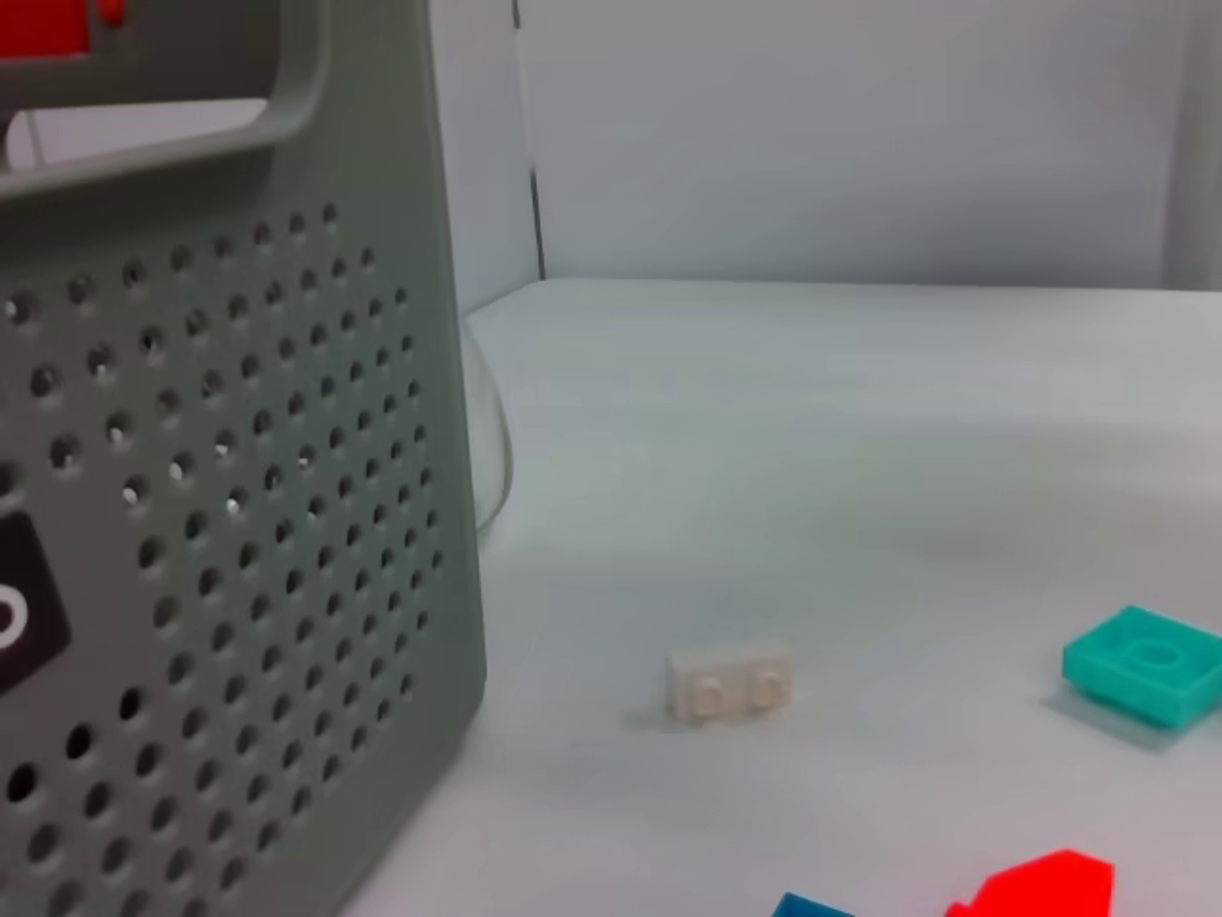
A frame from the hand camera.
(1) how long the white block located at (x=732, y=684) is in m?
Solution: 0.033m
(2) How wide does the hand have to open to take the white block located at (x=732, y=684) in m?
Solution: 0.018m
(3) Checking: how far is the teal block located at (x=1142, y=663) from my camera right now in m?
Solution: 0.292m
(4) How far away does the white block located at (x=732, y=684) sit from the point where this was shot in m?
Solution: 0.299m
(5) Next, the distance between the white block located at (x=732, y=684) and the teal block located at (x=1142, y=663). Measure in m.
Solution: 0.101m
